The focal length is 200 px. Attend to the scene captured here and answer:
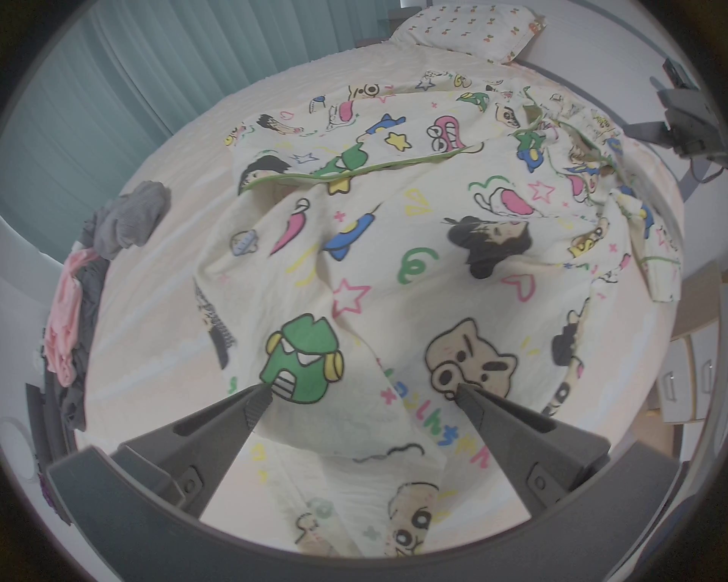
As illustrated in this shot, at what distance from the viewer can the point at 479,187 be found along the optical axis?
4.49 inches

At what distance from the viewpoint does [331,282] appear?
0.106 metres

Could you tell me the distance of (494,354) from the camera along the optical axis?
84 mm

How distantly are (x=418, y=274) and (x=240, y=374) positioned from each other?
114 mm

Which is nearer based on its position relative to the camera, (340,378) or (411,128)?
(340,378)

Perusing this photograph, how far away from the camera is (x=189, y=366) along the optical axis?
4.43 inches

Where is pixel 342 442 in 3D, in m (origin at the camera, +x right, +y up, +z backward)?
(-0.010, -0.073, -0.080)

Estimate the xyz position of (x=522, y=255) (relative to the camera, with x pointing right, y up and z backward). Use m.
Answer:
(0.090, 0.020, -0.091)

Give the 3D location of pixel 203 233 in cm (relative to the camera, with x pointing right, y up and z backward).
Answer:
(-16.2, 5.8, -16.1)

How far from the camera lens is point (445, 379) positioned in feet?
0.281

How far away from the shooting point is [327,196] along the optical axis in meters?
0.121

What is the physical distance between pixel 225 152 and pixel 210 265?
10.42 inches

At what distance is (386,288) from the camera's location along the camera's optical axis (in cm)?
10.0

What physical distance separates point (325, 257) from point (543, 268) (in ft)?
0.416

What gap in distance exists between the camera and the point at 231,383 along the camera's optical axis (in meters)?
0.102

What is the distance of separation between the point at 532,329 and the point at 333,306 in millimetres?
108

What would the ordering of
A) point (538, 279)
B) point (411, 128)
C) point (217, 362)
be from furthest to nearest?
point (411, 128) > point (217, 362) > point (538, 279)

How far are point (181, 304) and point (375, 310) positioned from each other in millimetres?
169

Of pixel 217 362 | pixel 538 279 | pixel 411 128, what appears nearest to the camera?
pixel 538 279

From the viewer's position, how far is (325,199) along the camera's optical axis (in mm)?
120

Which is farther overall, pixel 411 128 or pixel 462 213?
pixel 411 128

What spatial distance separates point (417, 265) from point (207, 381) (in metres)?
0.152

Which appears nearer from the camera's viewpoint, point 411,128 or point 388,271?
point 388,271
